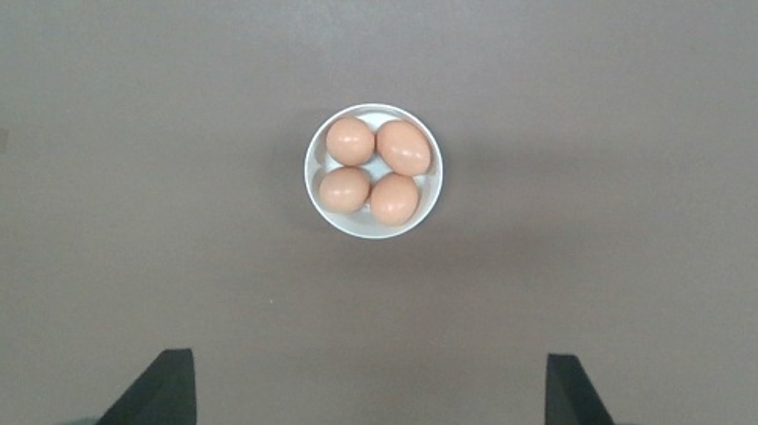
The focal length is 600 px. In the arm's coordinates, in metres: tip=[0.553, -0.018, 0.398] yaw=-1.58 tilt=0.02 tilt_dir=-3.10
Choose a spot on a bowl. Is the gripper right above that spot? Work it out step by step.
Bowl: at (358, 224)
Where the gripper would land: (398, 161)
Error right in the image ≈ -0.037 m
Error up in the image ≈ -0.056 m
Image right, in the arm's axes = (cos(yaw), sin(yaw)) = (cos(-1.58), sin(-1.58)) = (-0.009, -1.000)
Image up, in the arm's axes = (-sin(yaw), cos(yaw)) = (1.000, -0.009)
Move = error right × image right + error up × image up = -0.037 × (-0.009, -1.000) + (-0.056) × (1.000, -0.009) = (-0.056, 0.038) m
Target = tip + move = (0.553, -0.018) + (-0.056, 0.038) = (0.497, 0.020) m
Length of the move = √((-0.056)² + 0.038²) = 0.068 m
Lined up (within 0.02 m)? 0.068 ≥ 0.02, so no
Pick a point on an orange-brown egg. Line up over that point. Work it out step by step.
Orange-brown egg: at (344, 187)
Where the gripper would land: (398, 161)
Error right in the image ≈ -0.048 m
Error up in the image ≈ -0.021 m
Image right, in the arm's axes = (cos(yaw), sin(yaw)) = (cos(-1.58), sin(-1.58)) = (-0.009, -1.000)
Image up, in the arm's axes = (-sin(yaw), cos(yaw)) = (1.000, -0.009)
Move = error right × image right + error up × image up = -0.048 × (-0.009, -1.000) + (-0.021) × (1.000, -0.009) = (-0.021, 0.048) m
Target = tip + move = (0.553, -0.018) + (-0.021, 0.048) = (0.532, 0.030) m
Length of the move = √((-0.021)² + 0.048²) = 0.052 m
Lined up to begin with (within 0.02 m)? 0.052 ≥ 0.02, so no
